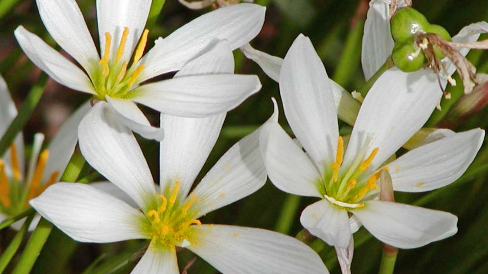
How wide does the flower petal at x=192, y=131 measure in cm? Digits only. 1.2
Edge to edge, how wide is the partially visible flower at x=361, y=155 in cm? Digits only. 4.3
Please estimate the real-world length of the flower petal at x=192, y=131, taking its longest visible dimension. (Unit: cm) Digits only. 3.3
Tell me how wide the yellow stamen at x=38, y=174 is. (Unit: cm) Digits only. 0.2
